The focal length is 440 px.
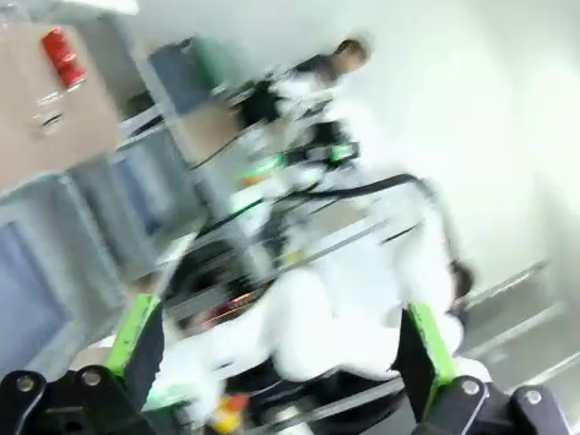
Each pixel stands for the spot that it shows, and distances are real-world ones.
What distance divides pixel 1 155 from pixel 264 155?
2.377m

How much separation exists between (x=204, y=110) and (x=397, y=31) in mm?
1510

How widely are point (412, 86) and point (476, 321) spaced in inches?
82.21

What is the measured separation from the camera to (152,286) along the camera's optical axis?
0.749 metres

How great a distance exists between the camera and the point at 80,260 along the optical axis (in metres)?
0.560

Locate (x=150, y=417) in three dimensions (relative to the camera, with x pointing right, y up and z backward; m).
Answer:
(-0.270, -0.401, -0.795)

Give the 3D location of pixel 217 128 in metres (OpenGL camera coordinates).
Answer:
(-0.379, 0.473, -2.298)

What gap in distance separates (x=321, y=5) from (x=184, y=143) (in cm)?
159.2

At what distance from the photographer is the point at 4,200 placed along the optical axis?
432 mm

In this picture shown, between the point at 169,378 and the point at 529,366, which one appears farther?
the point at 529,366

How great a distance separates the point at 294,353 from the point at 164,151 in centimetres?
49.0

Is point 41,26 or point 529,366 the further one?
point 529,366

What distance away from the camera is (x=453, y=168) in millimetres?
3190

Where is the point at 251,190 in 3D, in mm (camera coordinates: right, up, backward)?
(-179, 128, -2103)

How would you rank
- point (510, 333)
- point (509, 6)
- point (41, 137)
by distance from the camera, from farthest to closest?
point (510, 333) > point (509, 6) > point (41, 137)

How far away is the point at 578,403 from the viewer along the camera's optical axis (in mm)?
2540

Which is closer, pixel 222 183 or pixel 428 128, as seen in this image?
pixel 222 183

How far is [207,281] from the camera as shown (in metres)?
2.121

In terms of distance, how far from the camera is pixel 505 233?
342.2cm

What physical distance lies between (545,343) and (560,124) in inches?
70.00

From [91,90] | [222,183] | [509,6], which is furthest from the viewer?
[509,6]

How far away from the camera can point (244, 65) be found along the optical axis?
9.603ft

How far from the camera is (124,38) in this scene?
2.828 metres
